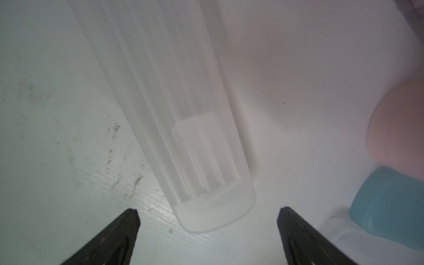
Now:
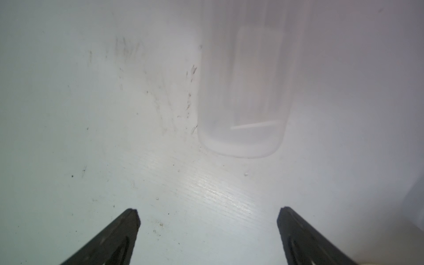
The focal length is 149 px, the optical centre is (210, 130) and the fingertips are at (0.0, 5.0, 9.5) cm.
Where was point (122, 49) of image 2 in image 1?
[27, 94]
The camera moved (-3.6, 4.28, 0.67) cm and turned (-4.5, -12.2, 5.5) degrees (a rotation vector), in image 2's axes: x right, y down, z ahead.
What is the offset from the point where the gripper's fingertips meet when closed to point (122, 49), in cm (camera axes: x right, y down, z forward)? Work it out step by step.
Same point in image 1: (27, 94)
Lens distortion: small
Without the rotation = (27, 94) rotated by (4.5, 12.2, -5.5) degrees = (86, 103)
Disparity in y = 103 - 49 = 54 px
Pixels from centre = 103 - 130 = -27 px
Depth = (focal length × move down - pixels from centre × move ahead) / disparity = (149 × 4.28 - (-27) × 0.67) / 54 = (637.72 - (-18.09)) / 54 = 655.81 / 54 = 12.1 cm
Right of the camera ≈ -7.2 cm
Down from the camera ≈ -6.2 cm
From the fingertips = (right, down, depth) - fingertips = (-7.2, -6.2, 12.1) - (0.0, 5.0, 9.5) = (-7.2, -11.2, 2.6) cm
Between the fingers? no
